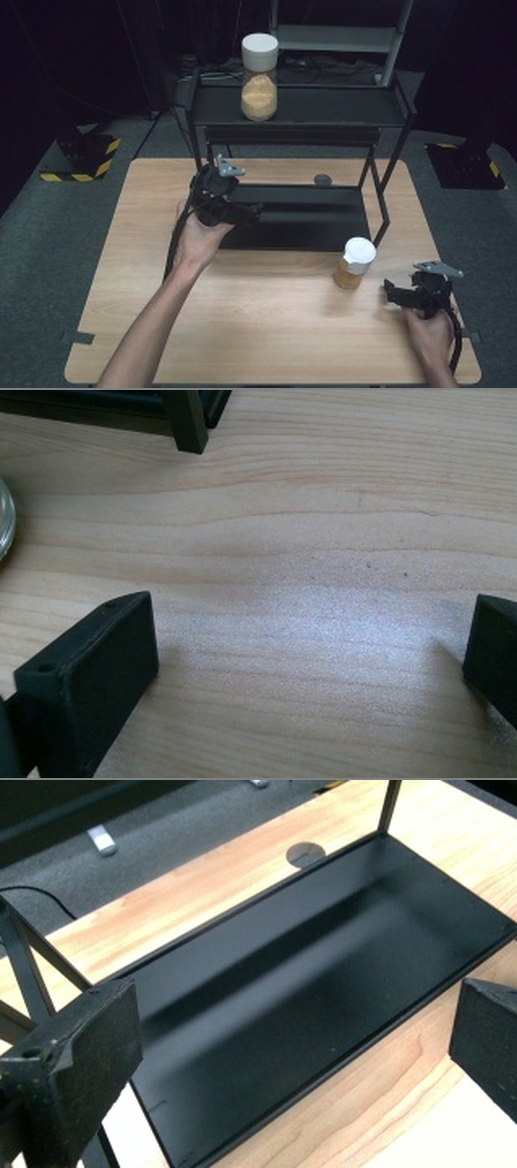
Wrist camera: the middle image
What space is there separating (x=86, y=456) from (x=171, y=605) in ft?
0.350

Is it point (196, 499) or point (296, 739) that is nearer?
point (296, 739)

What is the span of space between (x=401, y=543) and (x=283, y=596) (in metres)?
0.061

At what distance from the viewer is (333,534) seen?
164mm

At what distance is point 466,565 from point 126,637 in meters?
0.142

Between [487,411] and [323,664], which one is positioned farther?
[487,411]

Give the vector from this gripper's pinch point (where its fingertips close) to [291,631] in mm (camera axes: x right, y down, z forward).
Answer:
(-2, 13, 33)

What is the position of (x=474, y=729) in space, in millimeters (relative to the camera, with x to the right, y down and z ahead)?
(78, 53, 122)

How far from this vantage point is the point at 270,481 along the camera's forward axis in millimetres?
180

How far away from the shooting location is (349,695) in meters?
0.131

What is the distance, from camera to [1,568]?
0.169m

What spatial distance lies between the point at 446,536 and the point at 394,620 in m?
0.051

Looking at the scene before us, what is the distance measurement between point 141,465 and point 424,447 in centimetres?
15.2

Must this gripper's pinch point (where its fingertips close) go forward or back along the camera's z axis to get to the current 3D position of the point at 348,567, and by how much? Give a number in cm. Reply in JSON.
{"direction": "forward", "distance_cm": 4.4}

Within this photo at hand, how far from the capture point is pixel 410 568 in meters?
0.153

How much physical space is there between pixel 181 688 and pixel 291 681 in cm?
4.2

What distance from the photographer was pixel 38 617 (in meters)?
0.155

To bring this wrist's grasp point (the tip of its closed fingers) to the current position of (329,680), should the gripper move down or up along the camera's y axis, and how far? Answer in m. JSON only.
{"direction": "down", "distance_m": 0.031}

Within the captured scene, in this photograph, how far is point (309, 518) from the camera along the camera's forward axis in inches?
6.63

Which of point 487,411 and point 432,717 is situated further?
point 487,411

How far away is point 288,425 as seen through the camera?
197 mm

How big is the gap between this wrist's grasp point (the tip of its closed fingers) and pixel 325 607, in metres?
0.039

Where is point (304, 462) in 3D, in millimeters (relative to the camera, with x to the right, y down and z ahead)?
(25, -65, 185)

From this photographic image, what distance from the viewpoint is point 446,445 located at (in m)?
0.183

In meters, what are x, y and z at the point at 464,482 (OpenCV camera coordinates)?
(0.105, -0.051, 0.171)
